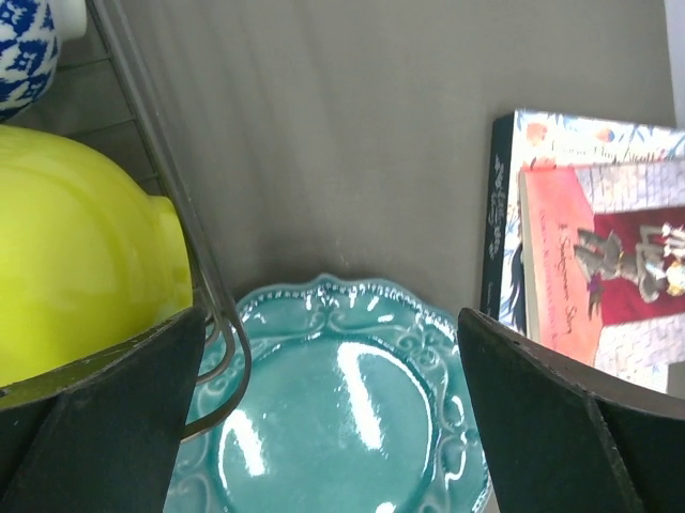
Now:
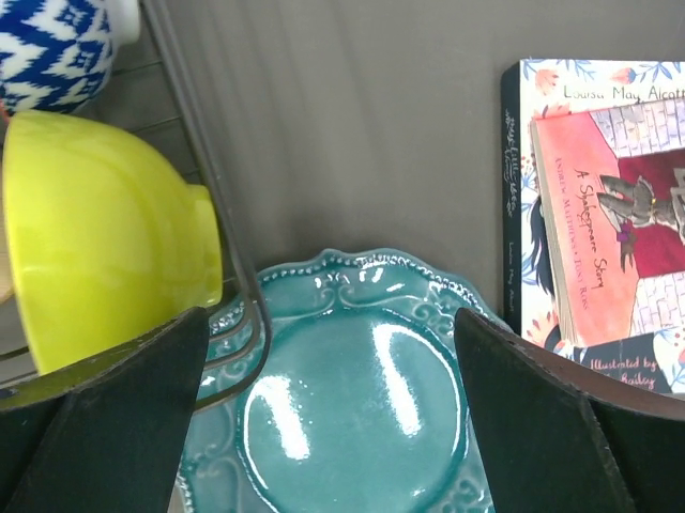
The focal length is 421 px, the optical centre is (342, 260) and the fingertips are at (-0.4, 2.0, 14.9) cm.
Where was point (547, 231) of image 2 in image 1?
[526, 277]
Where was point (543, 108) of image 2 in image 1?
[531, 160]
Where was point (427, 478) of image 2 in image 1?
[394, 502]
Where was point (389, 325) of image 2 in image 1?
[373, 352]
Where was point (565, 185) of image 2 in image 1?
[546, 236]
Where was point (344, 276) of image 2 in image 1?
[336, 302]
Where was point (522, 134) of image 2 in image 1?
[511, 182]
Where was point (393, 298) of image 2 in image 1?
[380, 327]
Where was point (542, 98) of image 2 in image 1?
[531, 150]
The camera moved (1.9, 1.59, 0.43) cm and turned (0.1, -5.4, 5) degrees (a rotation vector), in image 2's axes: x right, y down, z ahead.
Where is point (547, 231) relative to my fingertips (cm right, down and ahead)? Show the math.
Same point in image 1: (526, 277)
Lens distortion: small
With the camera's turn undone = (526, 277) rotated by (-0.1, 5.4, -5) degrees = (576, 260)
Shift in x = 576 - 547 = 29 px
Pixels from centre = 576 - 342 = 234 px
Depth = (focal length × move right - pixels from centre × move ahead) / shift = (421 × 1.9 - 234 × 0.43) / 29 = (799.9 - 100.62) / 29 = 699.28 / 29 = 24.1 cm
Right of the camera = (x - centre x) × depth / focal length = (547 - 342) × 24.1 / 421 = 11.7 cm
Down from the camera = (y - centre y) × depth / focal length = (231 - 260) × 24.1 / 421 = -1.7 cm
Offset = (right, down, depth) - fingertips = (11.7, -1.7, 24.1) - (-0.4, 2.0, 14.9) = (12.1, -3.7, 9.2) cm
Would the fingertips close on that exact spot? no
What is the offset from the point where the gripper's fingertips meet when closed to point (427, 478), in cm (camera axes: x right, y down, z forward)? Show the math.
Same point in image 1: (394, 502)
Lens distortion: small
With the camera's turn undone = (394, 502) rotated by (-0.1, 5.4, -5) degrees = (456, 500)
Shift in x = 456 - 427 = 29 px
Pixels from centre = 456 - 342 = 114 px
Depth = (focal length × move right - pixels from centre × move ahead) / shift = (421 × 1.9 - 114 × 0.43) / 29 = (799.9 - 49.02) / 29 = 750.88 / 29 = 25.9 cm
Right of the camera ≈ 5.3 cm
Down from the camera ≈ 13.6 cm
Offset = (right, down, depth) - fingertips = (5.3, 13.6, 25.9) - (-0.4, 2.0, 14.9) = (5.7, 11.6, 11.0) cm
Would the fingertips close on that exact spot? no
